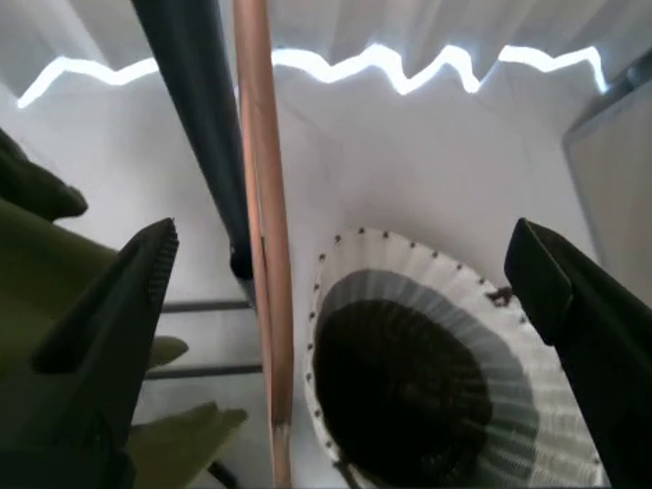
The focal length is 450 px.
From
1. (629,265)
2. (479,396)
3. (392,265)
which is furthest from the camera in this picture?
(629,265)

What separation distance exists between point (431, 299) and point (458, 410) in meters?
0.288

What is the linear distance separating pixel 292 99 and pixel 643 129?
85.6cm

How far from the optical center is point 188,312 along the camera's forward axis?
1.021 m

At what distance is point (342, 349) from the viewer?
39.33 inches

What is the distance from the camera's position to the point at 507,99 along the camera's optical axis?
1.267 m

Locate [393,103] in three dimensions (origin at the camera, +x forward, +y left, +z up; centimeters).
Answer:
(123.1, -18.5, 38.9)

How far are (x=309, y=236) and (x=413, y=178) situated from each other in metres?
0.323

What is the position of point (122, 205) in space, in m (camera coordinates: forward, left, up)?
(1.066, 0.499, 0.095)

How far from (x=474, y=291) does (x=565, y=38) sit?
95.4 cm

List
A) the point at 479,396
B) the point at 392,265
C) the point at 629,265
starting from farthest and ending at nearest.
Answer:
the point at 629,265 → the point at 479,396 → the point at 392,265

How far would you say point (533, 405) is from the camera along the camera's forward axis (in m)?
0.745

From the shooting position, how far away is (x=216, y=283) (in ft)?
3.431

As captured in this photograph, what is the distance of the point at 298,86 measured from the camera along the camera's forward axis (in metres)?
1.214

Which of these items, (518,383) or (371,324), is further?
(371,324)

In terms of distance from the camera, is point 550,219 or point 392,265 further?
point 550,219

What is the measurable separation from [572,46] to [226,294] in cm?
117.0

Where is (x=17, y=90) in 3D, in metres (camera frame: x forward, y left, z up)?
(1.078, 0.779, 0.388)

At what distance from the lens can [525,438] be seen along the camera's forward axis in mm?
759

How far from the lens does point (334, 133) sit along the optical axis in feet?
3.924

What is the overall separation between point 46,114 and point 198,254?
542 mm

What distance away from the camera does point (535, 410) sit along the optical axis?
741mm

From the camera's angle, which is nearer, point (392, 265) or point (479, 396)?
point (392, 265)
